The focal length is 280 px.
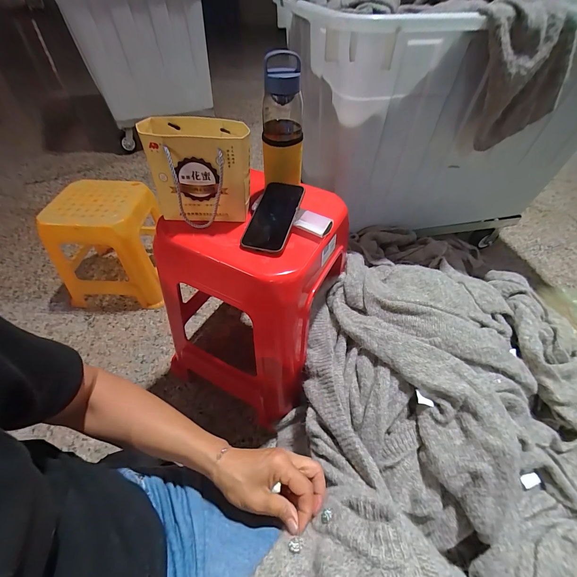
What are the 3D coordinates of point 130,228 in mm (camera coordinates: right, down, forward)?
(-444, -167, 797)

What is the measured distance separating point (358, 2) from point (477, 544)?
1.271m

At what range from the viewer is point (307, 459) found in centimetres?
35.6

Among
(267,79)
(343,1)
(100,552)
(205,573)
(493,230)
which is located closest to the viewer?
(100,552)

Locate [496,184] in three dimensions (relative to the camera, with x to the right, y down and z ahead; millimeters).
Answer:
(652, -326, 892)

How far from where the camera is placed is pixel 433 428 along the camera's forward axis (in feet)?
1.710

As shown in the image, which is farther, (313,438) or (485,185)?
(485,185)

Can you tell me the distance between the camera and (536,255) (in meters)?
1.190

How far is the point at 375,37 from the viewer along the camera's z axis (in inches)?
20.29

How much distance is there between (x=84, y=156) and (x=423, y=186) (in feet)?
5.465

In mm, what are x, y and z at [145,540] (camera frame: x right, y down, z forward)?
(-146, 259, 292)

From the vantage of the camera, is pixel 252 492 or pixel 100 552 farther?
pixel 252 492

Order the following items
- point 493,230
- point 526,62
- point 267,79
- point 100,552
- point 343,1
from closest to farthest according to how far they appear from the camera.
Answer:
point 100,552
point 267,79
point 526,62
point 343,1
point 493,230

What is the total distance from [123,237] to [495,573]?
42.90 inches

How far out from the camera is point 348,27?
491 millimetres

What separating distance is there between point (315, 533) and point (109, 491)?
0.775 ft

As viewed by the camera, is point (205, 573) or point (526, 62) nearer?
point (205, 573)

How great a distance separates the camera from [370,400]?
553mm

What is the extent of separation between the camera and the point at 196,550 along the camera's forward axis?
1.039 feet

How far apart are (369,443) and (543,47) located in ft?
2.685

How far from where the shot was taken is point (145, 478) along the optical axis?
1.195ft

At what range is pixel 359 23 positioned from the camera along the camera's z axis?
1.629 feet

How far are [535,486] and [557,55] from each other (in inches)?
34.57
